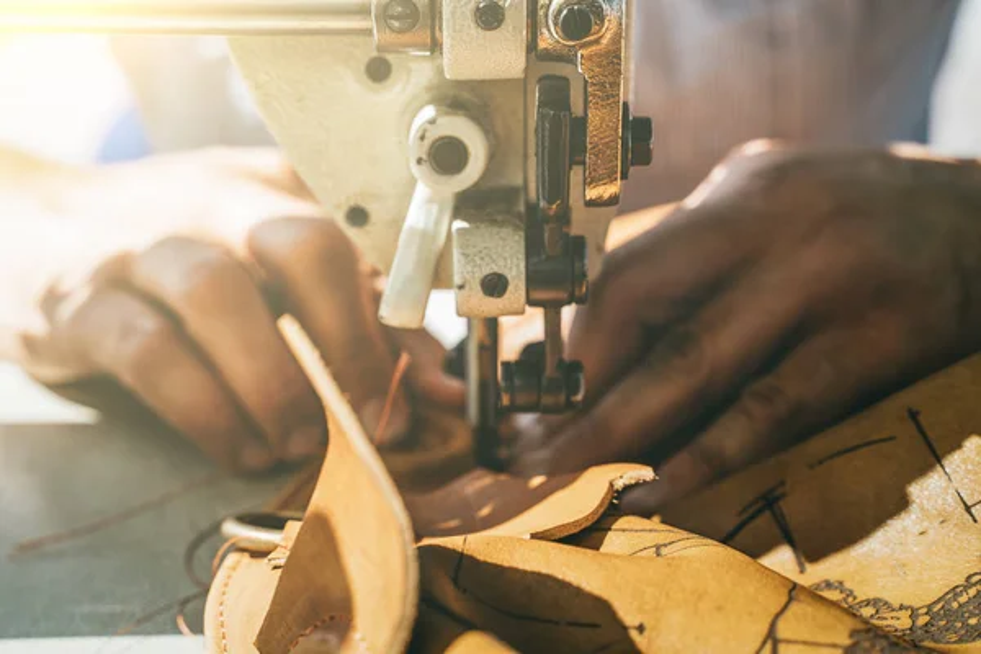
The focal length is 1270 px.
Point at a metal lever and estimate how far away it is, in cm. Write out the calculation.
Location: (550, 265)
Edges: (543, 412), (556, 76)
Span in pixels = √((556 − 543)² + (412 − 76)²) = 336 px
Physical span ≈ 7.3 cm
Distance from the camera = focal length × physical span / span in pixels = 1270 × 7.3 / 336 = 27.6 cm
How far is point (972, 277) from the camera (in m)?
0.313
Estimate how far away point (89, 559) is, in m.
0.314
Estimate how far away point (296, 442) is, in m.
0.357
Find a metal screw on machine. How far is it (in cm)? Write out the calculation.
Location: (636, 141)
Edges: (627, 103), (628, 177)
Span in pixels = √((628 − 627)² + (177 − 103)²) = 74 px
Physical span ≈ 1.6 cm
Distance from the camera = focal length × physical span / span in pixels = 1270 × 1.6 / 74 = 27.5 cm
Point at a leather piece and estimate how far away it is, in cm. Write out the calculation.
Location: (520, 504)
Edges: (412, 517), (651, 478)
Span in pixels = √((651 − 412)² + (517 − 478)²) = 242 px
Physical span ≈ 5.3 cm
Distance from the camera = focal length × physical span / span in pixels = 1270 × 5.3 / 242 = 27.8 cm
